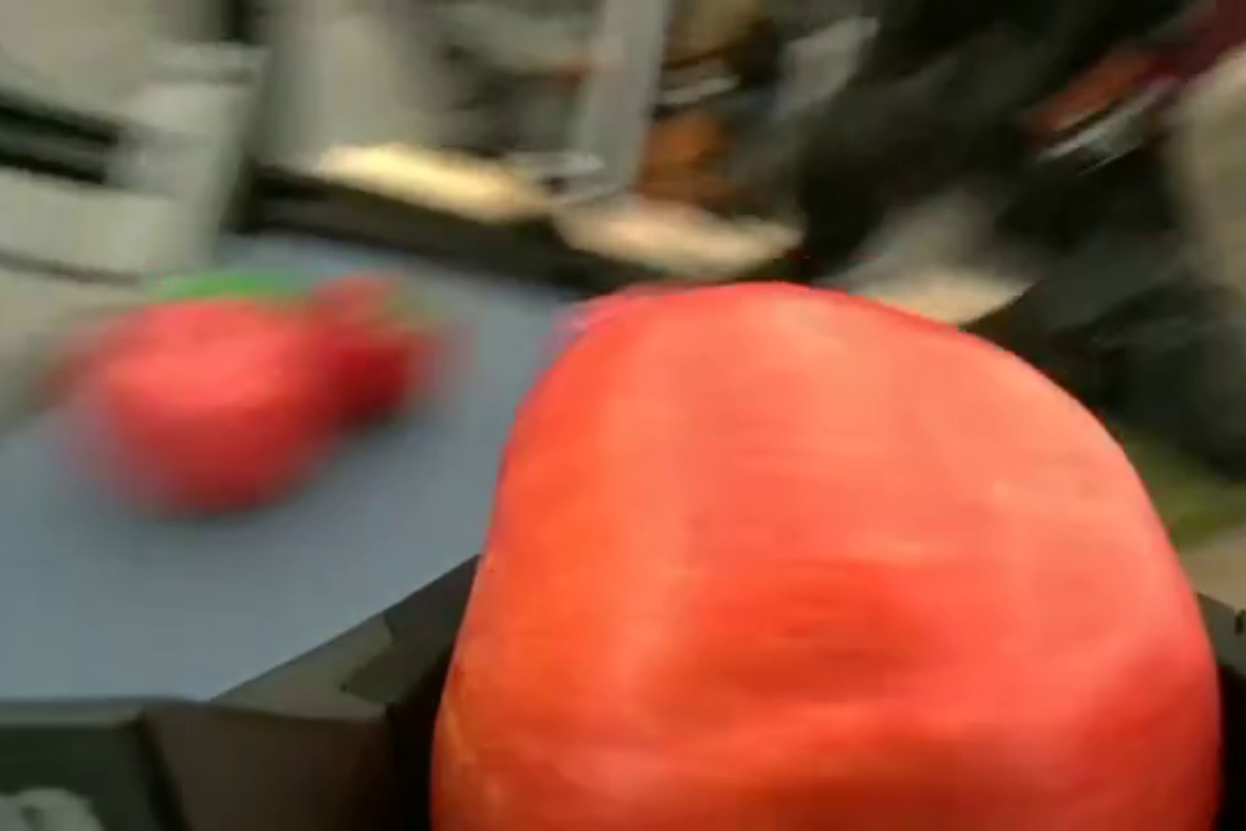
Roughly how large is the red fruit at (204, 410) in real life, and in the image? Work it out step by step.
Physical size ≈ 7.9 cm
Opposite edges: (183, 303), (224, 509)
Apparent size = √((224 - 183)² + (509 - 303)²) = 210 px
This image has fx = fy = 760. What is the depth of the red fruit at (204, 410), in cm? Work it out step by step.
Depth = focal length × physical size / apparent size = 760 × 7.9 / 210 = 28.6 cm
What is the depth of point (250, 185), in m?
0.458
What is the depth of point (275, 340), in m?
0.296
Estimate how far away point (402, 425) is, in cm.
36.8
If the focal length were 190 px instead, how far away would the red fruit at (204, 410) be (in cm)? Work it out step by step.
Depth = focal length × physical size / apparent size = 190 × 7.9 / 210 = 7.1 cm
